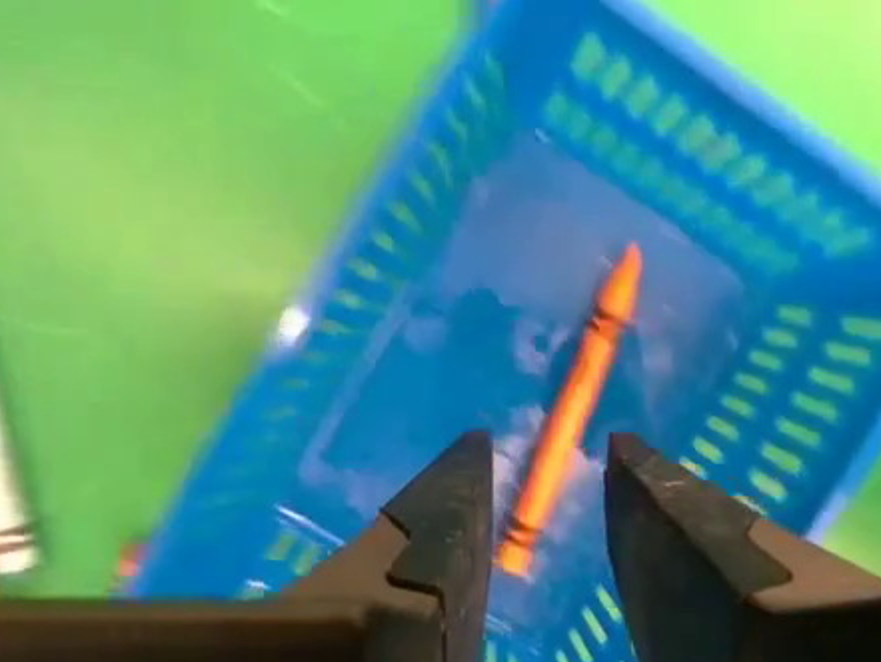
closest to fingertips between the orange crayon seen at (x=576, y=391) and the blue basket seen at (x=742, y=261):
orange crayon
